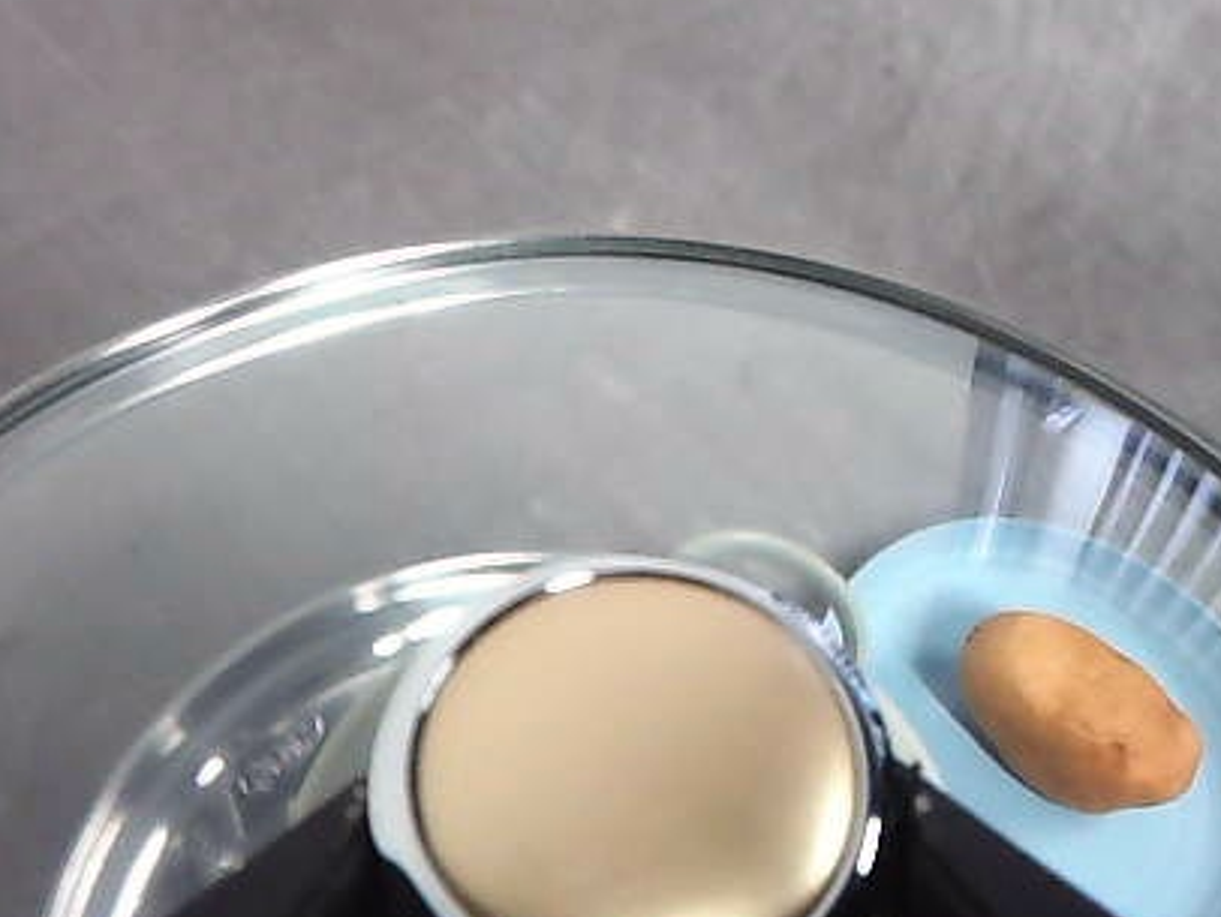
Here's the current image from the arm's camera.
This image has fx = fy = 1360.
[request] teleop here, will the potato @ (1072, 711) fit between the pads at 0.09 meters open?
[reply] Yes
